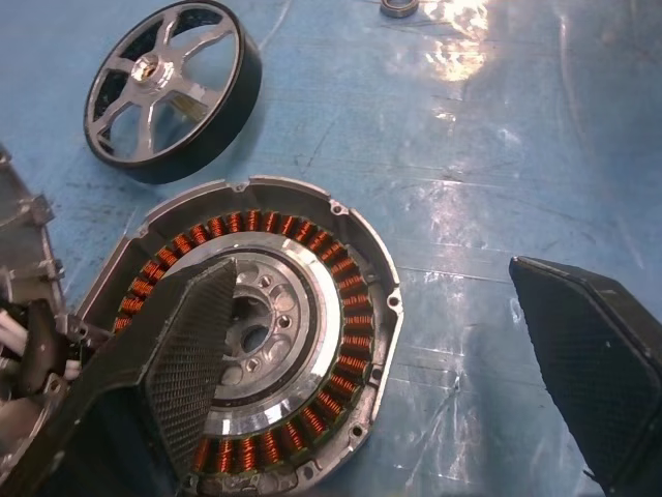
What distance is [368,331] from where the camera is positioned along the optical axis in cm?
11.5

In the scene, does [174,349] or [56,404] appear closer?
[174,349]

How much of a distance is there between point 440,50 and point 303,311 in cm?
15.5

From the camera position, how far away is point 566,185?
0.159m

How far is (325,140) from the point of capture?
0.180m

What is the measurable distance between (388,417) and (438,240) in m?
0.065

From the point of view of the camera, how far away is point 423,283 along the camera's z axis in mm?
144

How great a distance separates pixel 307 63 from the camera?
20.4cm

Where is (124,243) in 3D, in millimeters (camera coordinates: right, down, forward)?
(-65, -2, 129)

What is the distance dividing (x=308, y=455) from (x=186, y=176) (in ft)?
0.386

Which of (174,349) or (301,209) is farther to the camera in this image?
(301,209)

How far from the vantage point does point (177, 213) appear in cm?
13.4

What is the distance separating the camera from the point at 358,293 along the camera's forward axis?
0.121 m

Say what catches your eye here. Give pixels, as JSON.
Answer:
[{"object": "small metal ring", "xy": [401, 9]}]

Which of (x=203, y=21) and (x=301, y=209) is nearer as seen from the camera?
(x=301, y=209)

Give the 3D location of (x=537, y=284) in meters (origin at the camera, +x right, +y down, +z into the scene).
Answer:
(0.047, 0.008, 0.091)

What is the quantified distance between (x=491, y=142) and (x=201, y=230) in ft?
0.402

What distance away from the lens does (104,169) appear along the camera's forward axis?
18.5 cm
